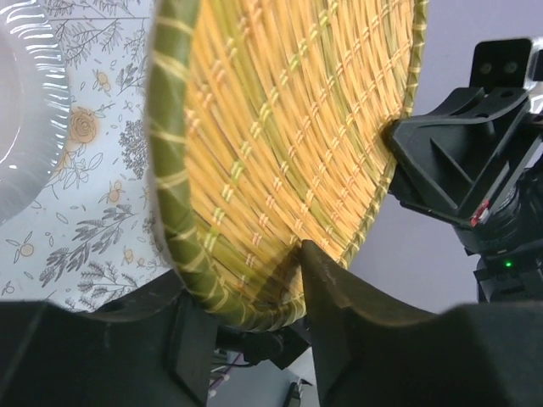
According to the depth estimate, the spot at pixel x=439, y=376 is 4 cm from the camera.
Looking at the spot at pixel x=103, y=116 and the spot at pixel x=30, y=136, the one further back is the spot at pixel x=103, y=116.
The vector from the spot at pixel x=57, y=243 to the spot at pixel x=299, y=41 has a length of 24 cm.
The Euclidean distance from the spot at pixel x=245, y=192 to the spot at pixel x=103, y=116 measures 25 cm.
